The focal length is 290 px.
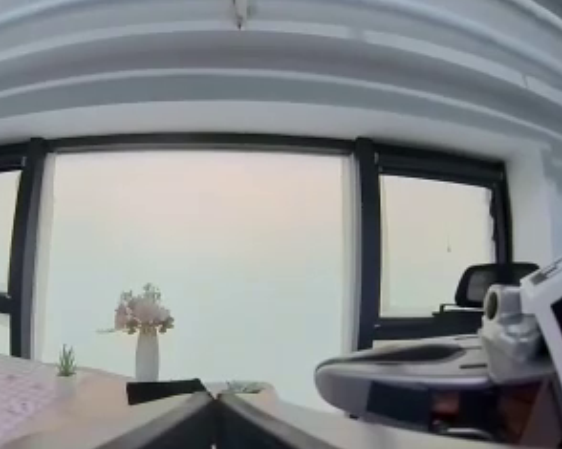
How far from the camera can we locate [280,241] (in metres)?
1.370

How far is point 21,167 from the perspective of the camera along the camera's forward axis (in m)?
1.155

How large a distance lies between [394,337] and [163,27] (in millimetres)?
1637

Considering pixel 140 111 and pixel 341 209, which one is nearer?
pixel 140 111

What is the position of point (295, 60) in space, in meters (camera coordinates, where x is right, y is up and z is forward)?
(0.081, 0.691, 1.164)

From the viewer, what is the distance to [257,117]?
1.221 m

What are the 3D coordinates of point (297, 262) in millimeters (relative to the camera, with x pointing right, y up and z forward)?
(79, -179, 1366)

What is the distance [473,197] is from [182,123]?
157.4 cm

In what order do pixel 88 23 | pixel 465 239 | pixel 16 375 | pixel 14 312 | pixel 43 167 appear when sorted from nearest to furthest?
pixel 16 375
pixel 88 23
pixel 14 312
pixel 43 167
pixel 465 239

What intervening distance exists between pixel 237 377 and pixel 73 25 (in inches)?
64.11

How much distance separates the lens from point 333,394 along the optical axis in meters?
0.162

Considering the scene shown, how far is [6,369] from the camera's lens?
61.6 centimetres

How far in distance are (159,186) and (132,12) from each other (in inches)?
30.48

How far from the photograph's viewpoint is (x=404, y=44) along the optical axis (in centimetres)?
110.2

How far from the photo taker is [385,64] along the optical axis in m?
1.215

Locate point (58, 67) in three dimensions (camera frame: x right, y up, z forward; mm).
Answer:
(-967, 758, 995)

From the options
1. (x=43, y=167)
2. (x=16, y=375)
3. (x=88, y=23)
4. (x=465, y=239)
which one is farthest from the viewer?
(x=465, y=239)

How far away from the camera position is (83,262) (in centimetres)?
120.1

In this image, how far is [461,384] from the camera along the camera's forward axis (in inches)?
4.56

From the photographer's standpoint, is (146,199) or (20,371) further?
(146,199)

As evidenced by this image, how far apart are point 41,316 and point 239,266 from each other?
1.084 meters

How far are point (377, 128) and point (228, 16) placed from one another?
0.801 metres

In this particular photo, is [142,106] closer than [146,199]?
Yes
